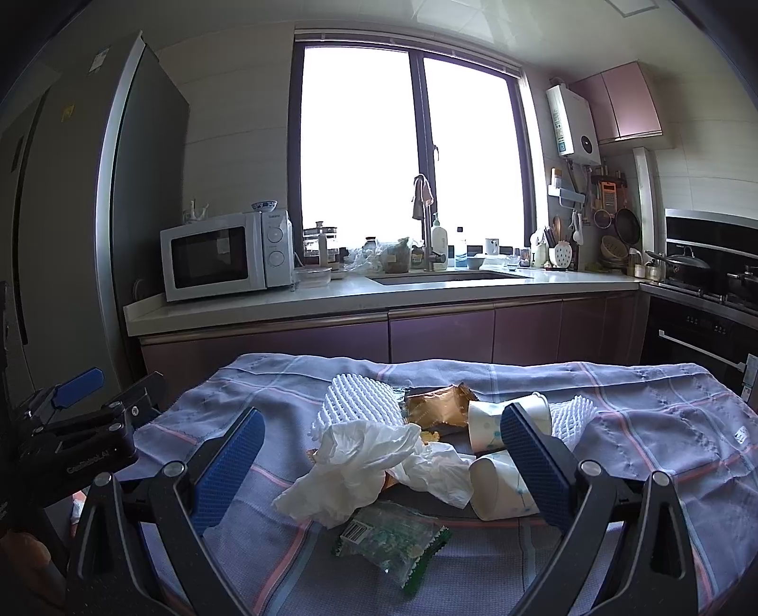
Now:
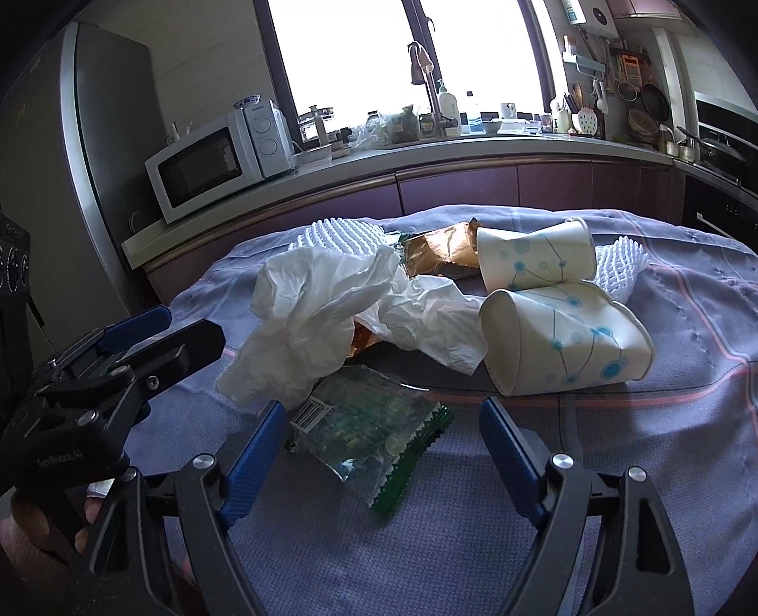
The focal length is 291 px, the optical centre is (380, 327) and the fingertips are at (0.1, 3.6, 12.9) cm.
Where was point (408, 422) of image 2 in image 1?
[424, 537]
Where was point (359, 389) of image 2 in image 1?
[390, 516]
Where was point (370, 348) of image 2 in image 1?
[390, 487]
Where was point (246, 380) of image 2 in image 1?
[303, 505]
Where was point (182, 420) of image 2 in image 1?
[221, 520]
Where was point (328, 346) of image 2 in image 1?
[367, 487]
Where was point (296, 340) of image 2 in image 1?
[351, 484]
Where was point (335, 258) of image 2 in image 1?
[378, 428]
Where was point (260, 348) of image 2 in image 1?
[313, 482]
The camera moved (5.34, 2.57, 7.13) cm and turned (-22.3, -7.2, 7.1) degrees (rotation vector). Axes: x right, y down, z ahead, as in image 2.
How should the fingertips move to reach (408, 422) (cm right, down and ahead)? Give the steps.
In image 1: (424, 537)
Lens distortion: too large to triangulate
Depth by eye ~ 12.3 cm
Right of the camera ~ 1.2 cm
Down from the camera ~ 4.2 cm
From the fingertips = (right, down, depth) - fingertips = (1.2, 4.2, 12.3) - (0.1, 3.6, 12.9) = (1.1, 0.6, -0.6) cm
Between the fingers? yes
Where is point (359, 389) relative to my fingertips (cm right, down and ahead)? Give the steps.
In image 1: (390, 516)
Lens distortion: noticeable, but triangulation still works here
With the camera's turn undone = (390, 516) rotated by (22.3, 7.2, -7.1) degrees = (437, 379)
Shift in x = 437 - 359 = 78 px
Pixels from centre = 437 - 380 = 57 px
Depth = (focal length * move right - pixels from centre * move ahead) / shift = (291 * 5.34 - 57 * 7.13) / 78 = (1553.94 - 406.41) / 78 = 1147.53 / 78 = 14.7 cm
Right of the camera = (x - centre x) * depth / focal length = (359 - 380) * 14.7 / 291 = -1.1 cm
Down from the camera = (y - centre y) * depth / focal length = (389 - 327) * 14.7 / 291 = 3.1 cm
From the fingertips = (right, down, depth) - fingertips = (-1.1, 3.1, 14.7) - (0.1, 3.6, 12.9) = (-1.2, -0.5, 1.8) cm
Between the fingers? no
